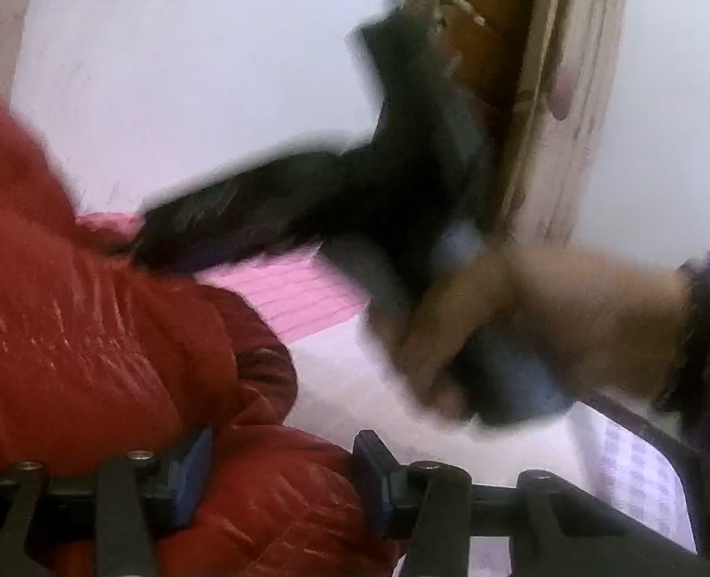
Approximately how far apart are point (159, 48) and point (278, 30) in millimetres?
183

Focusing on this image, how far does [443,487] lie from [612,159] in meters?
1.506

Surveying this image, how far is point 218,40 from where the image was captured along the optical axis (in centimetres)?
56.2

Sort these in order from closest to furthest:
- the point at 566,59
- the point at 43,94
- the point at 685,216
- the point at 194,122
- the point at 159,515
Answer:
the point at 159,515, the point at 43,94, the point at 194,122, the point at 566,59, the point at 685,216

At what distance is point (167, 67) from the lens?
0.526 meters

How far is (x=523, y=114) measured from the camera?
1126 mm

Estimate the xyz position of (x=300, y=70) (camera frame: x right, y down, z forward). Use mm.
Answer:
(-70, -314, 681)

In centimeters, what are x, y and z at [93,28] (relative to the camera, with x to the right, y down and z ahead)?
(-26.2, -28.1, 43.4)

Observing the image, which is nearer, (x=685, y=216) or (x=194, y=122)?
(x=194, y=122)

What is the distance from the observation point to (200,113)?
589 mm

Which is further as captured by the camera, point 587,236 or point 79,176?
point 587,236

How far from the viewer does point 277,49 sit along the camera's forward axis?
25.08 inches

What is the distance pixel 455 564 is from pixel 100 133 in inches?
22.06

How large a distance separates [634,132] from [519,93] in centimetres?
43.6

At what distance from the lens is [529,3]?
110.5 centimetres

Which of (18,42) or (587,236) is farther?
(587,236)

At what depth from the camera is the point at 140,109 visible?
0.521 m

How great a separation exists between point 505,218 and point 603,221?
0.439 metres

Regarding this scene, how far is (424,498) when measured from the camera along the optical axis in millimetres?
88

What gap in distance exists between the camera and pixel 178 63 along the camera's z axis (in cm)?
53.3

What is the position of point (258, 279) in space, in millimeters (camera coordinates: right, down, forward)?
(-92, -9, 481)

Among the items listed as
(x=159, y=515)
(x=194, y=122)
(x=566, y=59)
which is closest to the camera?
(x=159, y=515)

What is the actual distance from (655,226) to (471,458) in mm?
1331
